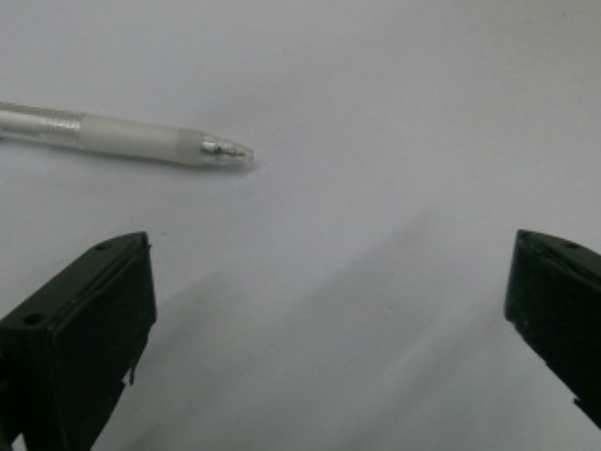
How far away from the viewer does the spot at pixel <598, 123> sit? Answer in centimeters.
16.0 cm
Depth estimate for the spot at pixel <215, 205>, please. Answer in centimeters.
12.9 cm
Guess how far the spot at pixel <432, 248> is from the lens. Answer in centimeters.
12.9 cm
Identify whichever of the spot at pixel <307, 275> and the spot at pixel <107, 256> lies farther from the camera.
the spot at pixel <307, 275>
Measure how far the spot at pixel <307, 275> and the spot at pixel <457, 185> are from each other. Answer in centimeters.
6.2 cm
What is the distance between the camera and the spot at pixel <412, 130>? Answer in centimeters.
15.0 cm
Estimate how far from the lens the spot at pixel <457, 185> is. Answer in centimeters.
14.1 cm
